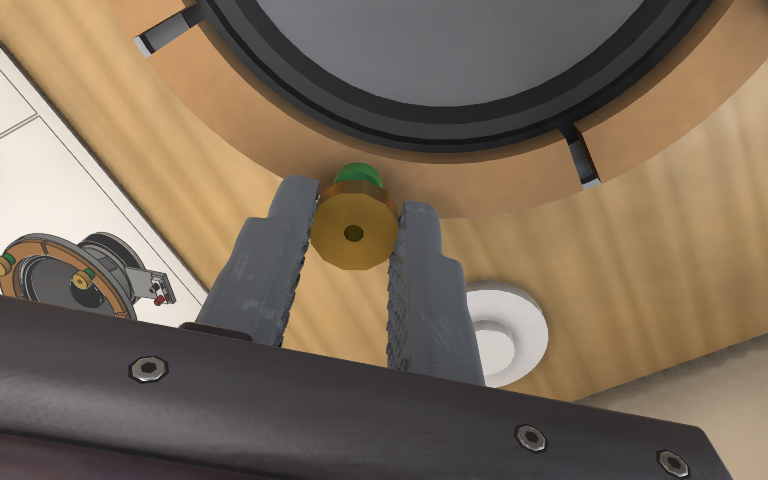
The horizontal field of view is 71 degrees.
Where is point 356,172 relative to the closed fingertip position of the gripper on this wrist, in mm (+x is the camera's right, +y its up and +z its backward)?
(0, 15, -8)

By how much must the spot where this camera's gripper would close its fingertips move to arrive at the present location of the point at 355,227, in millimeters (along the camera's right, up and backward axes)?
(0, -3, -1)

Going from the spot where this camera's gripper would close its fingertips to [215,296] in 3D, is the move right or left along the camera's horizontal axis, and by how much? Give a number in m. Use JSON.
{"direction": "left", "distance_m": 0.023}

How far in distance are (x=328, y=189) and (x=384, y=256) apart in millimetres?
25

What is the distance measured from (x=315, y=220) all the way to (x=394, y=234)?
0.075 ft

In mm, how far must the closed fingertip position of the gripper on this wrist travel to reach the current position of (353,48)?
59

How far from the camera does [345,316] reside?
34.1cm

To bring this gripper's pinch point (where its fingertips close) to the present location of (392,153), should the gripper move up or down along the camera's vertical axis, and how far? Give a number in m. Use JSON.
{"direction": "up", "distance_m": 0.022}

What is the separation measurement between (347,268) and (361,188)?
25 mm

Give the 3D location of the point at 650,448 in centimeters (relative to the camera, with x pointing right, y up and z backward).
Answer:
(3.8, -2.9, -7.7)

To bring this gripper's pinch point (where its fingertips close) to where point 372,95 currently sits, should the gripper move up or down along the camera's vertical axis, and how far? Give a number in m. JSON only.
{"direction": "up", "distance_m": 0.042}

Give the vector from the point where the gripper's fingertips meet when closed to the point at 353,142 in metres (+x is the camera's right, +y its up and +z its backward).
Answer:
(-0.002, 0.026, -0.017)

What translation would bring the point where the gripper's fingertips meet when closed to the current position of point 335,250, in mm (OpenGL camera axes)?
(-6, -10, 5)

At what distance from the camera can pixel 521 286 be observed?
0.327 meters

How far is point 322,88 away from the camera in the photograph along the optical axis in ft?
0.573

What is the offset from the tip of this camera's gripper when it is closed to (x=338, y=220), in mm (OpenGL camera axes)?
(-4, -1, 10)

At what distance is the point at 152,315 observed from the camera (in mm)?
301

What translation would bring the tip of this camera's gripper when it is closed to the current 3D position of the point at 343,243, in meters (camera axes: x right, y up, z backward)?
(-0.003, -0.008, 0.006)

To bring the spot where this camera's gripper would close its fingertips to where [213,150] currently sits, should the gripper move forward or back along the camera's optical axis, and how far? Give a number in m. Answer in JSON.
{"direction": "forward", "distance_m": 0.124}

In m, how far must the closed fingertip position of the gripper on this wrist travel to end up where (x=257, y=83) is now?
0.054
